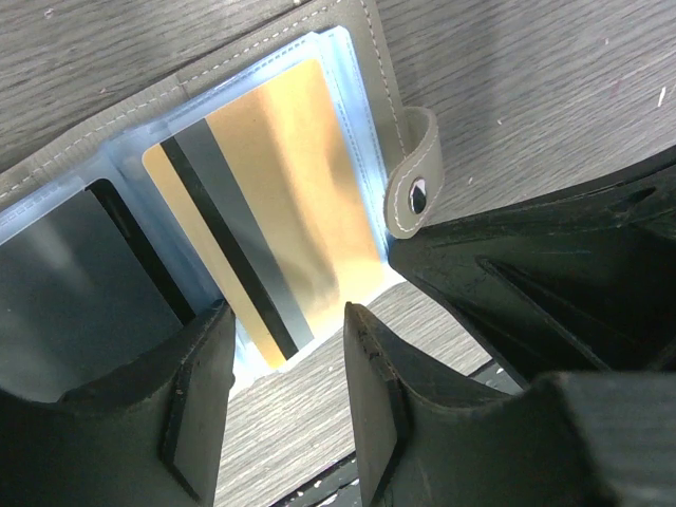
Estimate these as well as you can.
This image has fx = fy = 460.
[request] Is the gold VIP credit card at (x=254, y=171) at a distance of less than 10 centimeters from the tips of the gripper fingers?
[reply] yes
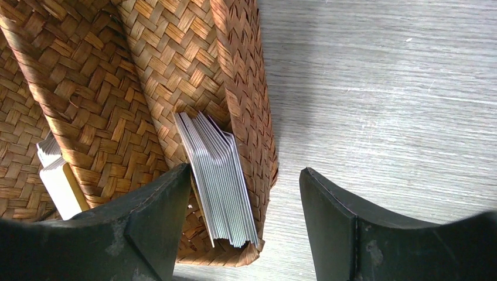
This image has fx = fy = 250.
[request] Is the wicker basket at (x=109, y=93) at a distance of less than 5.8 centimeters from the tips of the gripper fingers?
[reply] no
